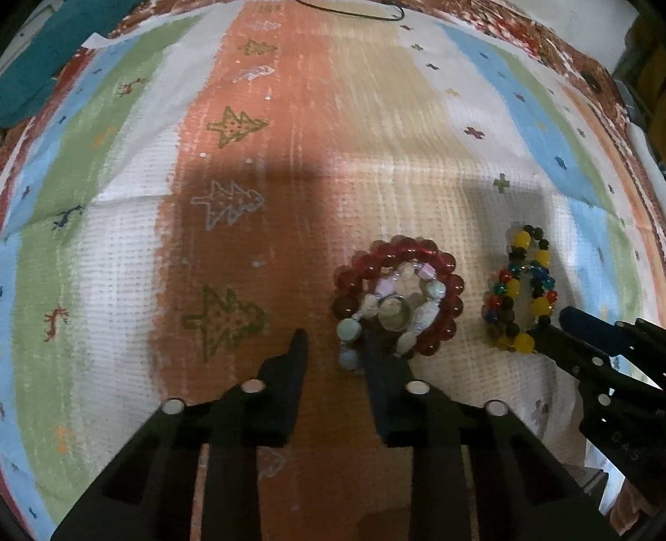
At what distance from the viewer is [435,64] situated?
22.0 cm

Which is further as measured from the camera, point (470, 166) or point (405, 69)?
point (405, 69)

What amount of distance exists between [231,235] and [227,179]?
0.123 feet

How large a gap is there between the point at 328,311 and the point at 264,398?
62 mm

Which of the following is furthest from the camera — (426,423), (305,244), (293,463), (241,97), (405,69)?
(405,69)

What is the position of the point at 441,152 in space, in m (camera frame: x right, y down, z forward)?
(0.079, -0.086, 0.169)

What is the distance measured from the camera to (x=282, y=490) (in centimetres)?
9.4

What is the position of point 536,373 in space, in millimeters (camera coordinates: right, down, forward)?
(138, 70, 132)

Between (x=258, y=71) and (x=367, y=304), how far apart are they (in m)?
0.21

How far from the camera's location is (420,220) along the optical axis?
152mm

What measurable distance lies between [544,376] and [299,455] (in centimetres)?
16.7

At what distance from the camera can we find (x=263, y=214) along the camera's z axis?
0.14m

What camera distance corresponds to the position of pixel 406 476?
10.7 centimetres

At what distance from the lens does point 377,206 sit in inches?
5.95

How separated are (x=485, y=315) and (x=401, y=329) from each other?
6.0cm

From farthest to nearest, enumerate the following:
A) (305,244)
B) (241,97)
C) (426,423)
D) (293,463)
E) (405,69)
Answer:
1. (405,69)
2. (241,97)
3. (305,244)
4. (293,463)
5. (426,423)

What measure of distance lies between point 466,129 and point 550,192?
0.309ft

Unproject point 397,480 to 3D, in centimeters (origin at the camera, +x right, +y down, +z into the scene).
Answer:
(3.4, 11.1, 10.6)

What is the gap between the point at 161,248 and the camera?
125 mm

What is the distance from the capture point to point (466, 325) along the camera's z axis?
13.8 centimetres

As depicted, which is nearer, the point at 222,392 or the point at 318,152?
the point at 222,392

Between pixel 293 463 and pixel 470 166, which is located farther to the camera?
pixel 470 166

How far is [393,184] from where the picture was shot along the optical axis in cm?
15.7
